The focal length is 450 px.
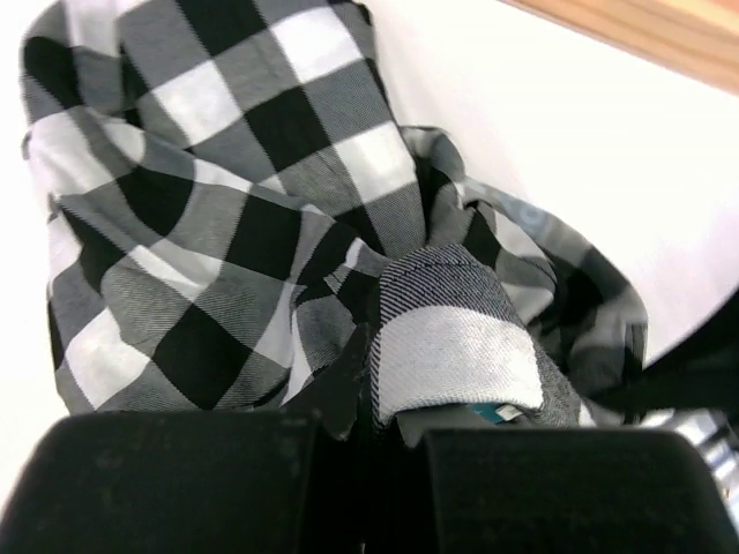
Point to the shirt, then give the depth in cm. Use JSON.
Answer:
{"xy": [231, 221], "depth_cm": 26.1}

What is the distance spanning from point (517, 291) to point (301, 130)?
6.32 inches

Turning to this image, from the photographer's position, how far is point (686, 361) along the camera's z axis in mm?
192

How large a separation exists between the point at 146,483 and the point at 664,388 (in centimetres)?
23.3

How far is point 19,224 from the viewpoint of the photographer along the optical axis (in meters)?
0.278

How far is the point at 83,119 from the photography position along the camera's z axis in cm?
26.0

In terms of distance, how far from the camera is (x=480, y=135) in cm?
34.5

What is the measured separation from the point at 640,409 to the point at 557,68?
0.904ft

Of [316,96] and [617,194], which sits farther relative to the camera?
[617,194]

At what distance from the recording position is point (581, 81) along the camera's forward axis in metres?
0.367

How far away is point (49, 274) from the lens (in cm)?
27.4

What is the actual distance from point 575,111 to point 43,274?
40.1 cm

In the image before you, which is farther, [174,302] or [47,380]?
[47,380]

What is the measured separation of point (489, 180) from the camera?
34.2cm

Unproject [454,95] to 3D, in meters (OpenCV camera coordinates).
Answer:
(0.061, -0.140, 0.345)

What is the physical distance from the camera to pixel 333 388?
0.092 m

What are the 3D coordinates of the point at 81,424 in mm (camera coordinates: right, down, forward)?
(-23, 11, 35)

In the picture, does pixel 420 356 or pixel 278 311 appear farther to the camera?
pixel 278 311
